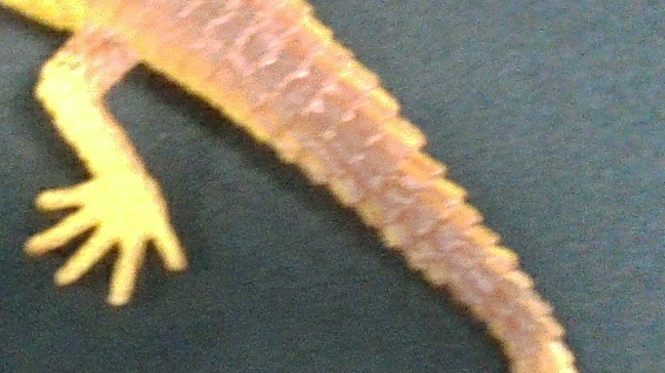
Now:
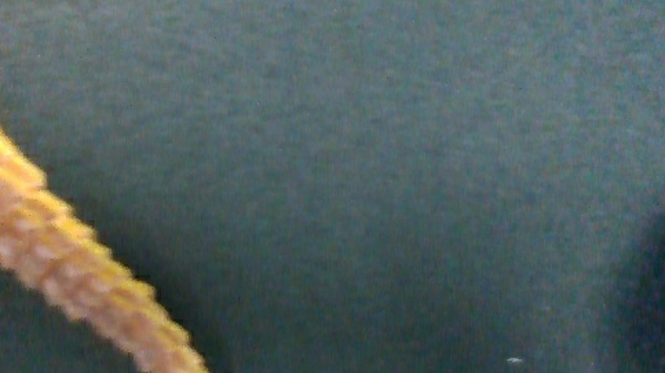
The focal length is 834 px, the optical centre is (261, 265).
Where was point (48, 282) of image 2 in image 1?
[424, 244]
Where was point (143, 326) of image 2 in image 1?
[510, 294]
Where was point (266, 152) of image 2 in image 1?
[628, 118]
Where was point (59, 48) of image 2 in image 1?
[419, 4]
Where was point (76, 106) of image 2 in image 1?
[432, 64]
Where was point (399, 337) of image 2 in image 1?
out of view
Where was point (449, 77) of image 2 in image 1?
out of view
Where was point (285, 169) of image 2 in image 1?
[647, 138]
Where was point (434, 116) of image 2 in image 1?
out of view
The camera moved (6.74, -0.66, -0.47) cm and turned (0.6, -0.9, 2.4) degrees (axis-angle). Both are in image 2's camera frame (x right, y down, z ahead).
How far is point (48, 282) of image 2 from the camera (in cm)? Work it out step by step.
In image 1: (424, 244)
Lens distortion: small
Corrected for the turn = (424, 244) rotated by (-0.6, 0.9, -2.4) degrees = (437, 246)
Shift in x = 437 − 48 = 389 px
Pixels from centre = 437 − 261 = 176 px
Depth = (focal length × move right − pixels from centre × move ahead) ÷ shift = (834 × 6.74 − 176 × (-0.47)) ÷ 389 = (5621.16 − (-82.72)) ÷ 389 = 5703.88 ÷ 389 = 14.7 cm
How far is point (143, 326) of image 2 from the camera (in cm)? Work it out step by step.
In image 1: (510, 294)
Lens distortion: small
Corrected for the turn = (510, 294) rotated by (-0.6, 0.9, -2.4) degrees = (526, 292)
Shift in x = 526 − 143 = 383 px
Pixels from centre = 526 − 261 = 265 px
Depth = (focal length × move right − pixels from centre × move ahead) ÷ shift = (834 × 6.74 − 265 × (-0.47)) ÷ 383 = (5621.16 − (-124.55)) ÷ 383 = 5745.71 ÷ 383 = 15.0 cm
